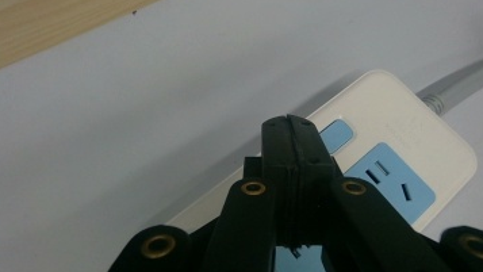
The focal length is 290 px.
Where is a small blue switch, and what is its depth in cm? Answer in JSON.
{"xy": [337, 137], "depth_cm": 14.0}
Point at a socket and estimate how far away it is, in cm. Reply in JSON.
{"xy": [393, 183], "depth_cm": 13.3}
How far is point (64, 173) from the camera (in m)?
0.159
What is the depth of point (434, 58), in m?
0.196
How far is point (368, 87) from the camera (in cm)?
15.2
